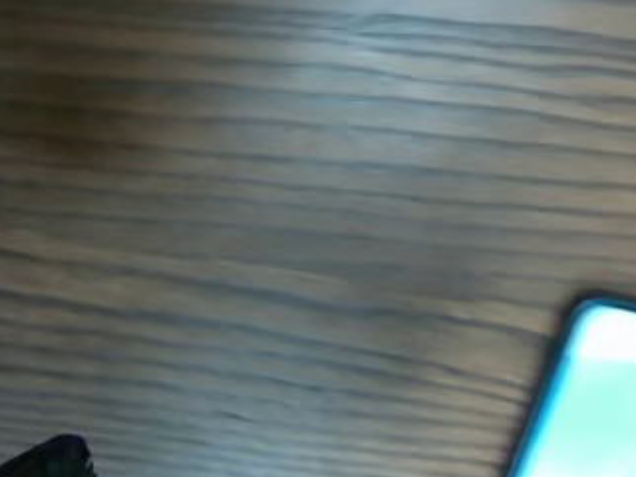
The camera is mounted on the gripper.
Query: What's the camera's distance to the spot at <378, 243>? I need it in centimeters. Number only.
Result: 15.3
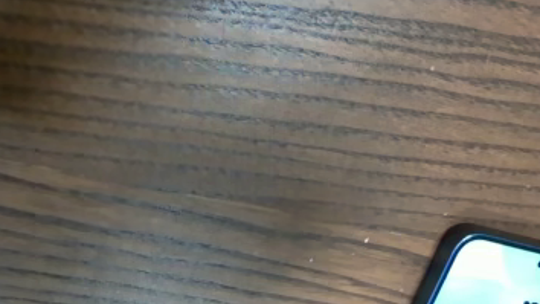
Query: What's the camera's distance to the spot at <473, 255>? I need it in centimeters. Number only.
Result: 16.5
